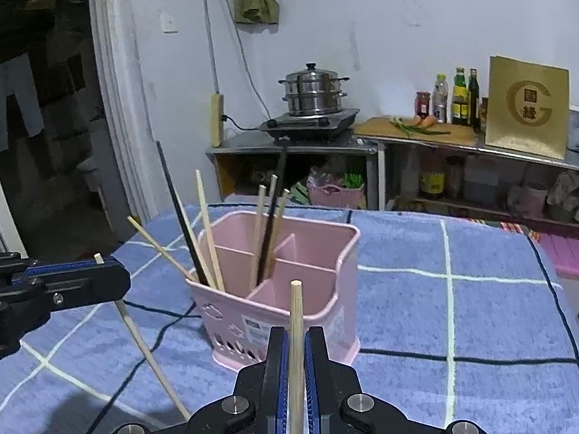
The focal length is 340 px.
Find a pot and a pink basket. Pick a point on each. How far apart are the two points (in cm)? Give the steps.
Pot: pixel (311, 89), depth ~ 124.7 cm
Pink basket: pixel (329, 195), depth ~ 130.1 cm
Difference in the image plane ~ 44.1 cm
Depth difference = 130.1 - 124.7 = 5.4 cm
Total distance = sqrt(difference in the image plane**2 + depth difference**2) = sqrt(44.1**2 + 5.4**2) = 44.4 cm
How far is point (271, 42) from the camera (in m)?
1.504
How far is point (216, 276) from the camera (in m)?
0.340
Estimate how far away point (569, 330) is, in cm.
29.9
